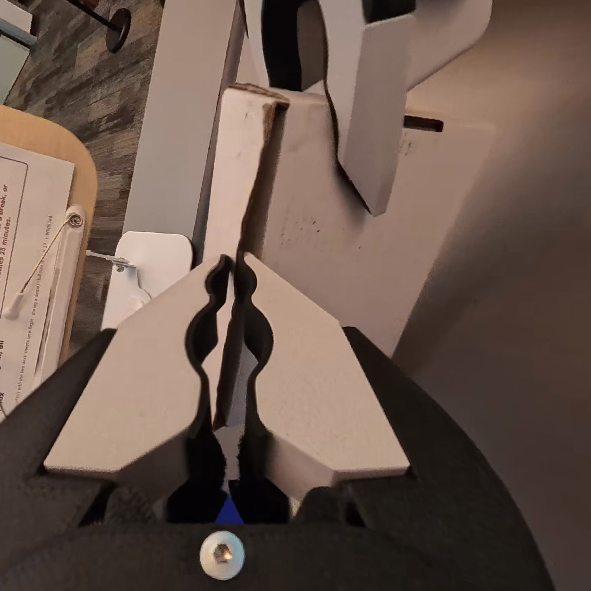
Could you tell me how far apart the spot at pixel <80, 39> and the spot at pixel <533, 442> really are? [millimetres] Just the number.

3326

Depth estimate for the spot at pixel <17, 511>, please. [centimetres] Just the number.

5.3

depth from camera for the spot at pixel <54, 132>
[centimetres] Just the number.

28.0

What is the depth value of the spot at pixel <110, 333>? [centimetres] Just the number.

8.8

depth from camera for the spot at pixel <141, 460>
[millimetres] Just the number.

62

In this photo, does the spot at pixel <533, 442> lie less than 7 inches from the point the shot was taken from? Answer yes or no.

no

